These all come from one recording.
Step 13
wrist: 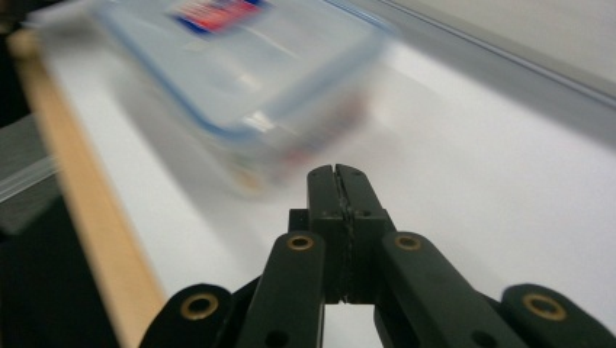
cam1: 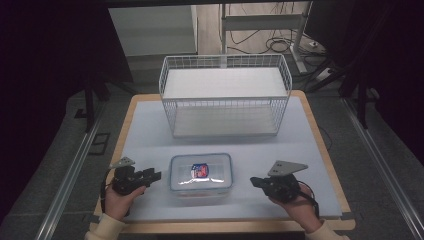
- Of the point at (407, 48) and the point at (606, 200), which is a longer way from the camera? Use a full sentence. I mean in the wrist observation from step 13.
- Between the point at (407, 48) and the point at (606, 200), the object deeper in the scene is the point at (407, 48).
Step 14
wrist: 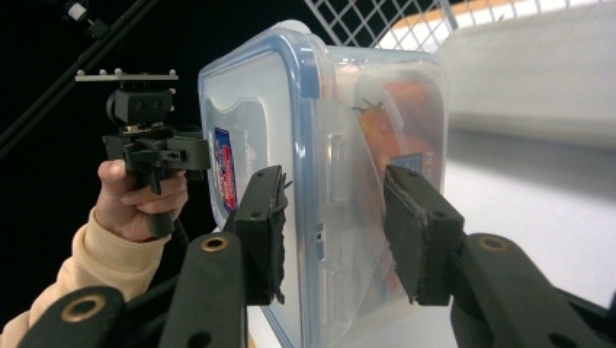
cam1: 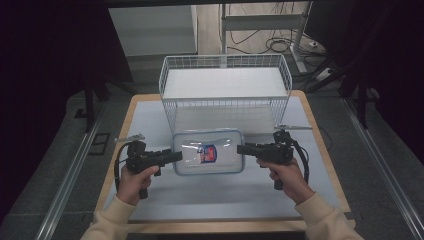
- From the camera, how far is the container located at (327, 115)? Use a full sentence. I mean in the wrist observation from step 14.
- The distance between the lens and the container located at (327, 115) is 9.3 cm.
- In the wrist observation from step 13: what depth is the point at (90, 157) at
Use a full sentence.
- In camera coordinates, the point at (90, 157) has a depth of 24.5 cm.
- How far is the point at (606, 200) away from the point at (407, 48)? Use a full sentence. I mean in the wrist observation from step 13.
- A straight line from the point at (606, 200) to the point at (407, 48) would be 18.8 cm long.
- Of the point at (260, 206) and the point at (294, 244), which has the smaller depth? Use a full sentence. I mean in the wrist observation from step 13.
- The nearer to the camera, of the point at (260, 206) and the point at (294, 244), is the point at (294, 244).
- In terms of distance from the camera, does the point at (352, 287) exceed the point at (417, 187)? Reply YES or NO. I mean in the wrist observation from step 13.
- NO
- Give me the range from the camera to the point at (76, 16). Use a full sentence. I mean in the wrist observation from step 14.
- The point at (76, 16) appears at a camera distance of 89.6 cm.
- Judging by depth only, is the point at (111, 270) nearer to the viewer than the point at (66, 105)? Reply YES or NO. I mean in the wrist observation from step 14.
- YES
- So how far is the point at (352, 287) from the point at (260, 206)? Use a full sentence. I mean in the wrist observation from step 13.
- From the point at (352, 287) to the point at (260, 206) it is 13.3 cm.
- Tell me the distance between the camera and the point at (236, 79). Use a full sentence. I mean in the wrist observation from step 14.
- The estimated depth of the point at (236, 79) from the camera is 18.2 cm.
